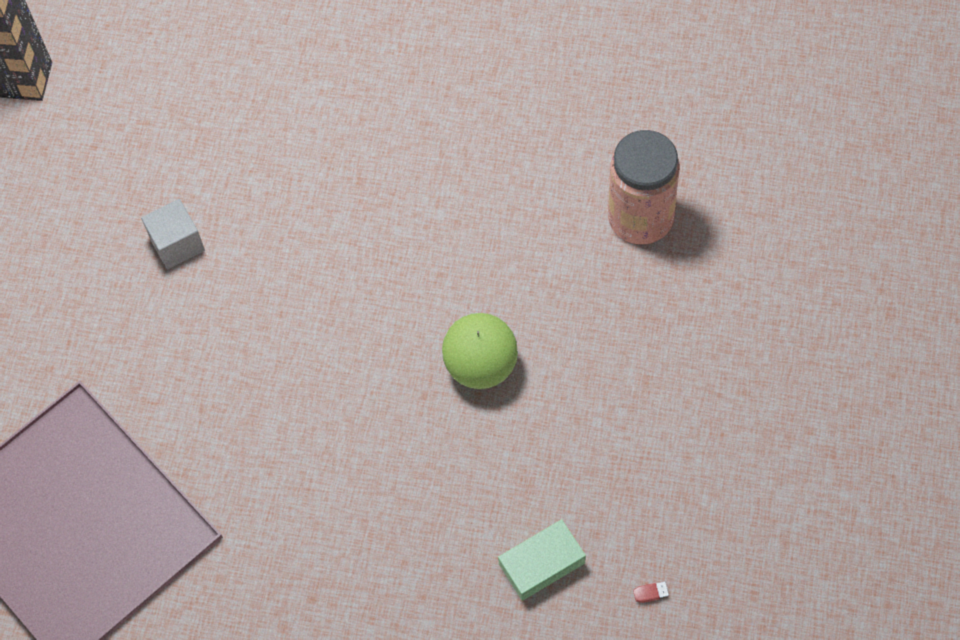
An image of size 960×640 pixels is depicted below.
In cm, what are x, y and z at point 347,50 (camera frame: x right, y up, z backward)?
(-15.4, 31.4, -214.6)

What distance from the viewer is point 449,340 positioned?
6.274ft

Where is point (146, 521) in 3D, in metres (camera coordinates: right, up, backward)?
(-0.344, -0.208, -1.901)

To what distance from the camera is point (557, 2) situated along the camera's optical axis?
2.164m

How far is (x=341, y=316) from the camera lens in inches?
78.64

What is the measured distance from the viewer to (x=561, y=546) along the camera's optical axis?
185.0 centimetres

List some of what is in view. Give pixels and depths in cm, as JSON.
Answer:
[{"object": "block", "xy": [542, 559], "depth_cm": 184.5}, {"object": "cube", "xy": [173, 233], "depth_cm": 199.6}]

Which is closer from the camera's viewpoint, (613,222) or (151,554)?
(151,554)

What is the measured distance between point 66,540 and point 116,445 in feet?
0.370

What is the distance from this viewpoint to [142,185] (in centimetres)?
207.8

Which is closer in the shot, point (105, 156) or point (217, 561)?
point (217, 561)

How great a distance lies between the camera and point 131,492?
75.40 inches

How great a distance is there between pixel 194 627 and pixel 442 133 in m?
0.623

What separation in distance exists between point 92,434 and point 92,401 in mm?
38

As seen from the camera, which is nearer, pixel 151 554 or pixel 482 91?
pixel 151 554

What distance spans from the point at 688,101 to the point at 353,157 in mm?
386

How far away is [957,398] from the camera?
1930 millimetres

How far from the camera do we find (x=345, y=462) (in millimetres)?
1924
